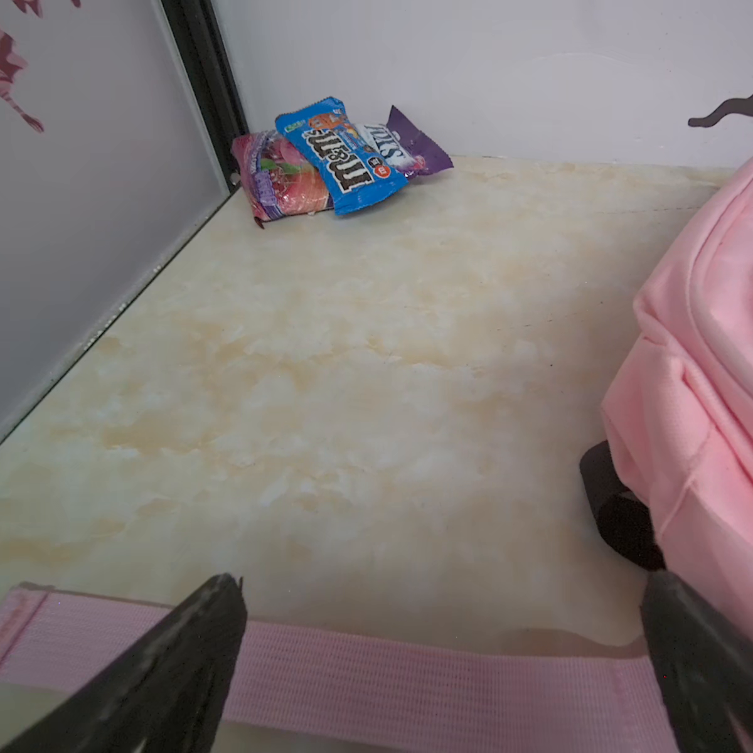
depth at the flat pink strap at (416, 677) - 0.137 m
jaw alignment to the flat pink strap at (416, 677) - 0.006 m left, 0.059 m down
